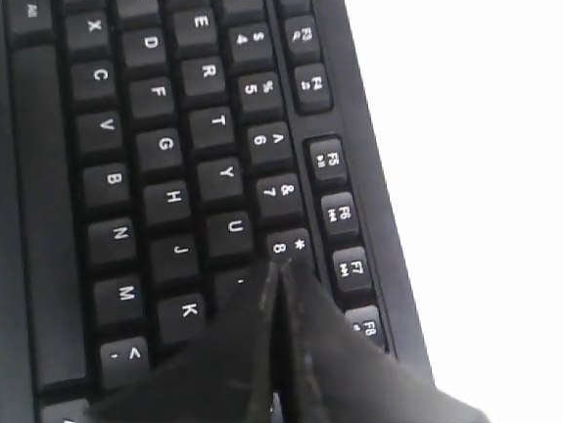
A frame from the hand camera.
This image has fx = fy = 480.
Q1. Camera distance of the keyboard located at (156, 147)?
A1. Depth: 16.3 cm.

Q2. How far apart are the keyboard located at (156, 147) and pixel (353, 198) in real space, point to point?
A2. Just about 7.0 cm.

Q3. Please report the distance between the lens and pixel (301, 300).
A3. Close to 9.5 cm.

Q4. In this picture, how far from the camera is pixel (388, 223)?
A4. Close to 16.5 cm.

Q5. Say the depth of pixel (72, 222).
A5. Approximately 15.7 cm.

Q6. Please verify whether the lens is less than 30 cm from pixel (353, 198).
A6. yes

